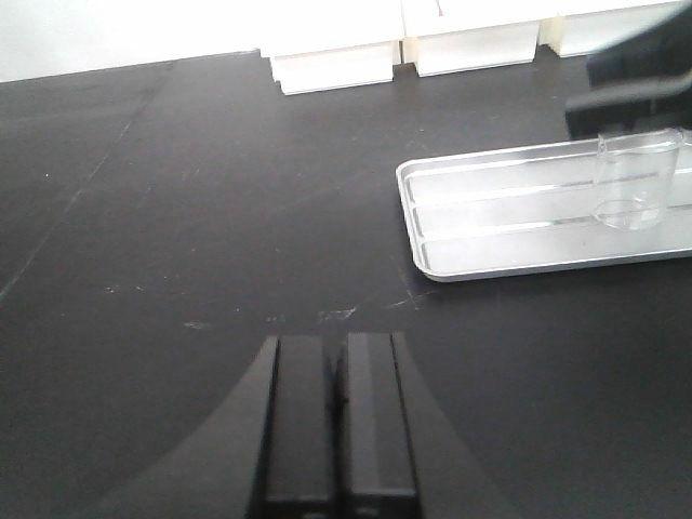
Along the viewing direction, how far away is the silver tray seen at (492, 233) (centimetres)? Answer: 37.0
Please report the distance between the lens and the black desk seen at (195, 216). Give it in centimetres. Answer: 44.3
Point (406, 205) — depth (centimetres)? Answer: 39.8
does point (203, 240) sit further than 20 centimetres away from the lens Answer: yes
